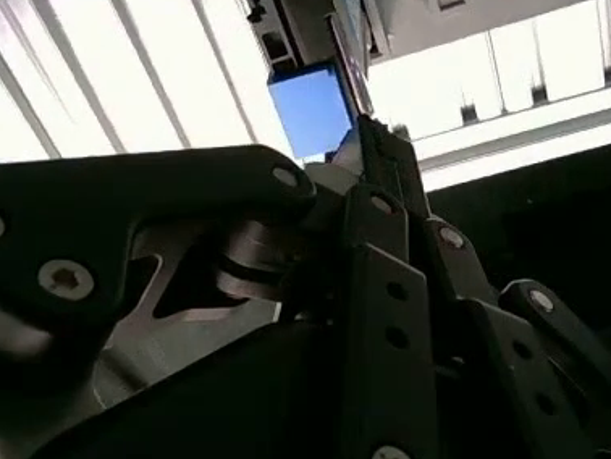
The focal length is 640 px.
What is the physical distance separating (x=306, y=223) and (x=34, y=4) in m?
0.285

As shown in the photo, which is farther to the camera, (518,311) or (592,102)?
(592,102)

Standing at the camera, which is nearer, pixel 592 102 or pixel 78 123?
pixel 592 102

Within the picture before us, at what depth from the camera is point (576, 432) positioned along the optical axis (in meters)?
0.080

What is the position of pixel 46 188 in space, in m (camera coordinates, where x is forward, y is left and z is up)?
(0.085, 0.034, 0.005)

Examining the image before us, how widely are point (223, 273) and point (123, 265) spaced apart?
0.031 metres

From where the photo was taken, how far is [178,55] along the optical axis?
34.4 cm

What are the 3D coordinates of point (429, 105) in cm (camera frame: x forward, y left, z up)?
(35.3, -6.9, 6.9)

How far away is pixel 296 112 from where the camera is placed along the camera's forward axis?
0.189 metres

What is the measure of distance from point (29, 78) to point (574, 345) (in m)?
0.334

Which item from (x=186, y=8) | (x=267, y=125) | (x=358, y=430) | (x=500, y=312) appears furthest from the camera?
(x=267, y=125)

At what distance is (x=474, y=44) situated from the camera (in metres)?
0.332

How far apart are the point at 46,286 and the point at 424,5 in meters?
0.282

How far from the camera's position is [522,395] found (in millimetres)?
81

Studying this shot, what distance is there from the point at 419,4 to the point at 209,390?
0.281m

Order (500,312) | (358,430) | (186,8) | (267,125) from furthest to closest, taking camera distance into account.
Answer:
1. (267,125)
2. (186,8)
3. (500,312)
4. (358,430)

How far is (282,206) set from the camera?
0.349 feet

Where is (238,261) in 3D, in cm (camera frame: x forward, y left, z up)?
(11.0, 1.1, -0.5)

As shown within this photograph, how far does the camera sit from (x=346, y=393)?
0.071 metres

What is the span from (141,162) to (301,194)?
2.7cm

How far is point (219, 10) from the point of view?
329 millimetres

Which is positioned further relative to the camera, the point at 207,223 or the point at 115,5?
the point at 115,5

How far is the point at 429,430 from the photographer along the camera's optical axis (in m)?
0.072
